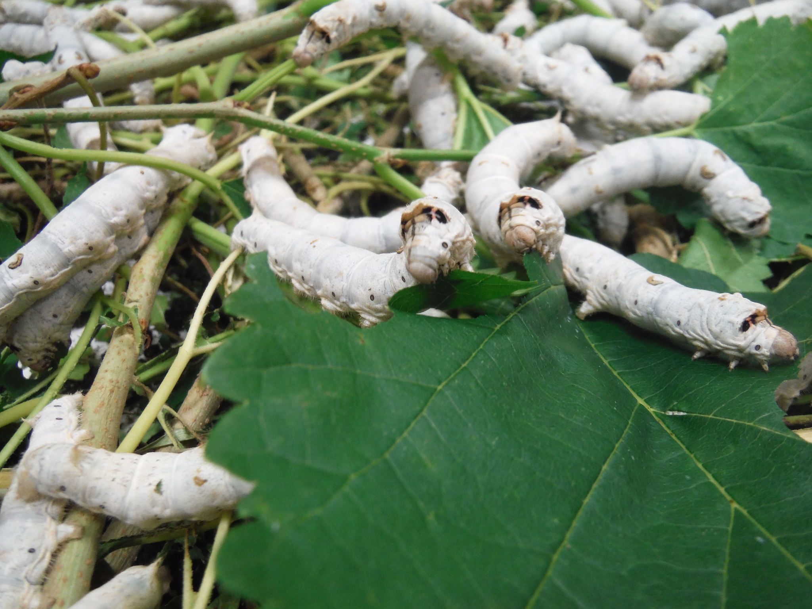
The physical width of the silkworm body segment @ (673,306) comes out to 13mm.
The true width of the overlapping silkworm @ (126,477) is 14mm.
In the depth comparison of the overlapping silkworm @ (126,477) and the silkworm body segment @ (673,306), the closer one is the overlapping silkworm.
